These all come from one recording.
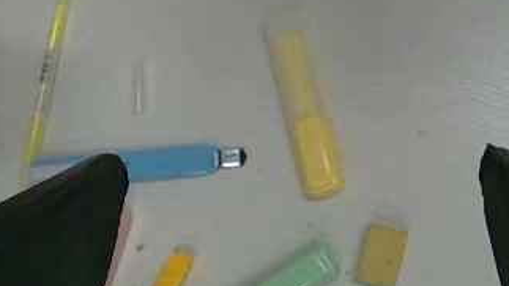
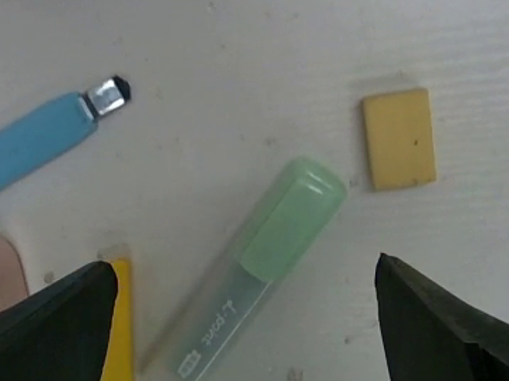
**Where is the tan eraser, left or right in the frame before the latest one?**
Right

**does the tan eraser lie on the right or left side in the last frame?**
Right

